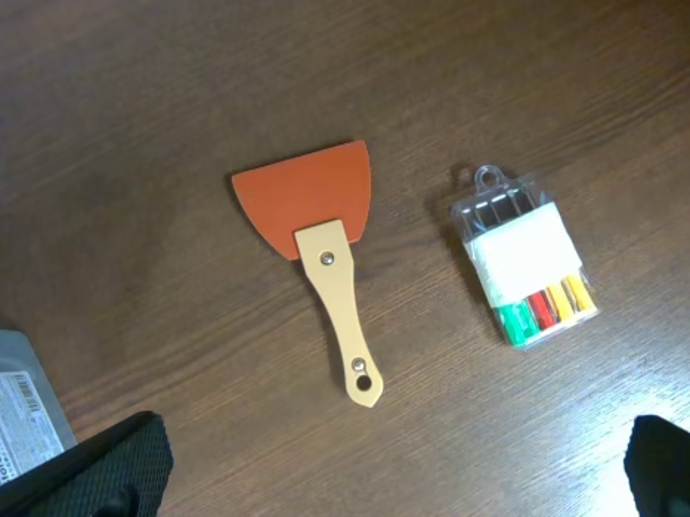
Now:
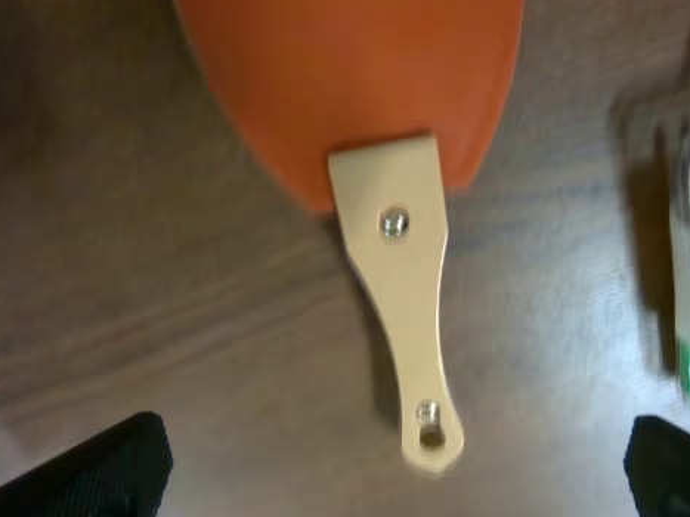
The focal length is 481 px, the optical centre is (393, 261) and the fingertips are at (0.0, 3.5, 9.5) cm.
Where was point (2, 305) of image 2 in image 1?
[135, 331]
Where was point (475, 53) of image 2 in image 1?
[352, 185]
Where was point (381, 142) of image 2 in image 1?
[317, 224]
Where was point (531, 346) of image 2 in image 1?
[415, 329]
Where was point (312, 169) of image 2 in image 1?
[288, 240]
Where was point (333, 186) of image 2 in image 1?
[298, 246]
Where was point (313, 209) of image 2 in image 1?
[290, 258]
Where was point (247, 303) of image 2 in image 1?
[259, 318]
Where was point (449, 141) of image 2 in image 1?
[347, 221]
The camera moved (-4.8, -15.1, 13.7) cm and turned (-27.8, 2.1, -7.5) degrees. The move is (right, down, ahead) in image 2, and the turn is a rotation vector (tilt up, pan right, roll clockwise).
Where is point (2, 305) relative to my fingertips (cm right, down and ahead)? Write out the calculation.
Same point in image 1: (135, 331)
Lens distortion: small
With the camera's turn undone = (135, 331) rotated by (27.8, -2.1, 7.5) degrees = (101, 50)
Shift in y = 50 - 305 = -255 px
Pixels from centre = 50 - 261 = -211 px
Depth = (focal length * move down - pixels from centre * move ahead) / shift = (481 * (-15.1) - (-211) * 13.7) / (-255) = (-7263.1 - (-2890.7)) / (-255) = -4372.4 / (-255) = 17.1 cm
Right of the camera ~ -14.1 cm
Down from the camera ~ 1.6 cm
From the fingertips = (right, down, depth) - fingertips = (-14.1, 1.6, 17.1) - (0.0, 3.5, 9.5) = (-14.1, -1.9, 7.6) cm
Between the fingers? no
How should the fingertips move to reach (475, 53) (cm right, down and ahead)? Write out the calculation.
Same point in image 1: (352, 185)
Lens distortion: small
With the camera's turn undone = (352, 185) rotated by (27.8, -2.1, 7.5) degrees = (353, -107)
Shift in y = -107 - 53 = -160 px
Pixels from centre = -107 - 261 = -368 px
Depth = (focal length * move down - pixels from centre * move ahead) / shift = (481 * (-15.1) - (-368) * 13.7) / (-160) = (-7263.1 - (-5041.6)) / (-160) = -2221.5 / (-160) = 13.9 cm
Right of the camera = (x - centre x) * depth / focal length = (475 - 393) * 13.9 / 481 = 2.4 cm
Down from the camera = (y - centre y) * depth / focal length = (53 - 261) * 13.9 / 481 = -6.0 cm
From the fingertips = (right, down, depth) - fingertips = (2.4, -6.0, 13.9) - (0.0, 3.5, 9.5) = (2.4, -9.5, 4.4) cm
Between the fingers? no
